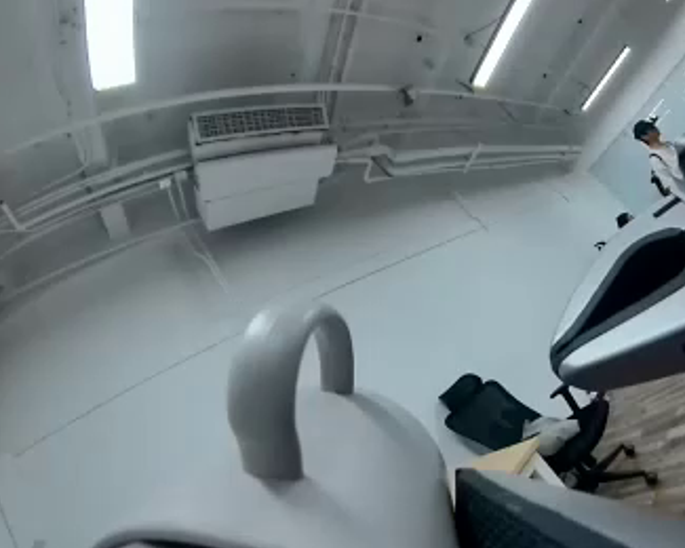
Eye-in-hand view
**Report the depth value at pixel (224, 348).
A: 3.9 metres B: 2.0 metres C: 7.7 metres D: 1.0 metres**
B: 2.0 metres

**Report the depth value at pixel (340, 66).
A: 1.2 metres B: 2.4 metres**
B: 2.4 metres

**Report the depth value at pixel (165, 407).
A: 1.7 metres B: 2.4 metres**
A: 1.7 metres

